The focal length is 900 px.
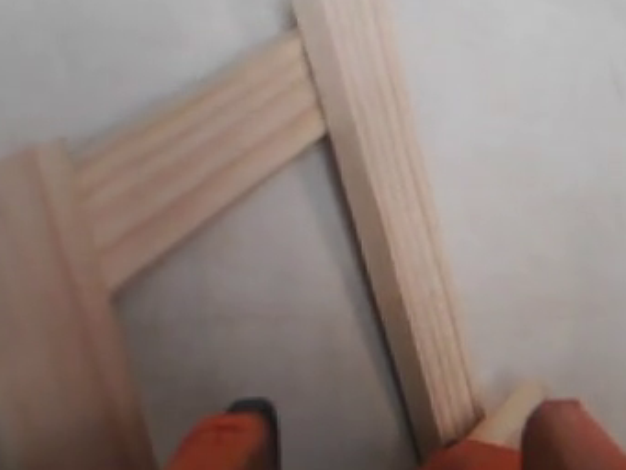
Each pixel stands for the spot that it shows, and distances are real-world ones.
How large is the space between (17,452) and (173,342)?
34 millimetres

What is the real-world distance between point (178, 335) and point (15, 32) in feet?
0.166

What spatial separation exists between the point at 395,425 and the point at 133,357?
66 millimetres

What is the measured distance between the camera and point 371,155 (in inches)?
6.80

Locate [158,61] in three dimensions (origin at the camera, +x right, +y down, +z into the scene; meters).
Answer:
(-0.024, -0.027, 0.145)

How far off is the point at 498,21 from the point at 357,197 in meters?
0.083

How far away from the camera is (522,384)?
0.744ft

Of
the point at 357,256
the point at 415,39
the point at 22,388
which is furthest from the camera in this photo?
the point at 415,39

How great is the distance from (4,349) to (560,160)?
17.8cm

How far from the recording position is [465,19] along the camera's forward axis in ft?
0.711

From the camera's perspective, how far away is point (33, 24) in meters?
0.130

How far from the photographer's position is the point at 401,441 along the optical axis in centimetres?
18.5

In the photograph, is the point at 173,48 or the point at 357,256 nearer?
the point at 173,48

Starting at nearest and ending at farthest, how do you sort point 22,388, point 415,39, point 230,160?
point 22,388
point 230,160
point 415,39

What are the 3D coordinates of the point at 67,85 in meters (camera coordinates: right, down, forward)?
(-0.035, -0.021, 0.133)

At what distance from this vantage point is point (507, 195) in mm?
228

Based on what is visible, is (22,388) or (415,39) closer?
(22,388)

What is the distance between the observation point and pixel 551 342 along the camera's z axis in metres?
0.242

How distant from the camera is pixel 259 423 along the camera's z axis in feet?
0.354

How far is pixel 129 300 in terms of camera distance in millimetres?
140

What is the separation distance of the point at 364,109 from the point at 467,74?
2.12 inches

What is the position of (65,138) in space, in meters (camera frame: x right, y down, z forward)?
(-0.035, -0.014, 0.132)

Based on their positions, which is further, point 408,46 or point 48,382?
point 408,46
